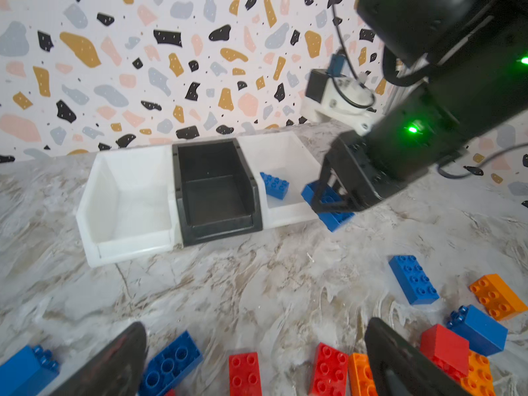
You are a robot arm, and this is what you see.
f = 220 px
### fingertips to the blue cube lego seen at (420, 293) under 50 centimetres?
yes

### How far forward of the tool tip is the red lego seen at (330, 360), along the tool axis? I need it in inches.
3.3 inches

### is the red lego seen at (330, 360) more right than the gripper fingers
yes

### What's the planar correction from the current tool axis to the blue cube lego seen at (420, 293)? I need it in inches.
right 8.8 inches, then down 5.5 inches

